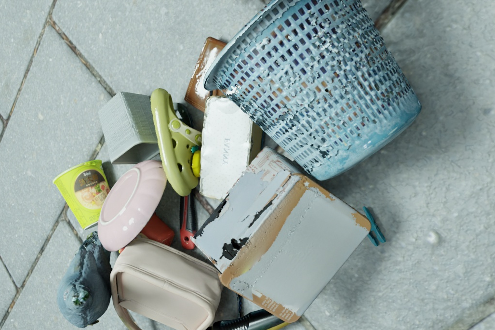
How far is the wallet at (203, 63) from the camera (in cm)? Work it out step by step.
Opposite edges: (225, 42), (199, 110)
True size across the view ≈ 12.2 cm
Size in pixels = sqrt((225 - 199)^2 + (110 - 42)^2) = 73 px
Focal length ≈ 440 px
Depth = focal length * true size / size in pixels = 440 * 12.2 / 73 = 73.5 cm
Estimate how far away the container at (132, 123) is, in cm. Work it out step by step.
Opposite edges: (121, 91), (134, 164)
True size across the view ≈ 14.0 cm
Size in pixels = sqrt((134 - 121)^2 + (164 - 91)^2) = 74 px
Depth = focal length * true size / size in pixels = 440 * 14.0 / 74 = 83.2 cm
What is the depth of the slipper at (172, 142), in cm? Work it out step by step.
Opposite edges: (163, 88), (184, 196)
True size across the view ≈ 18.7 cm
Size in pixels = sqrt((184 - 163)^2 + (196 - 88)^2) = 110 px
Depth = focal length * true size / size in pixels = 440 * 18.7 / 110 = 74.8 cm
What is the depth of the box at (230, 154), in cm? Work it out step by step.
Opposite edges: (226, 97), (219, 200)
True size across the view ≈ 16.5 cm
Size in pixels = sqrt((226 - 219)^2 + (200 - 97)^2) = 103 px
Depth = focal length * true size / size in pixels = 440 * 16.5 / 103 = 70.5 cm
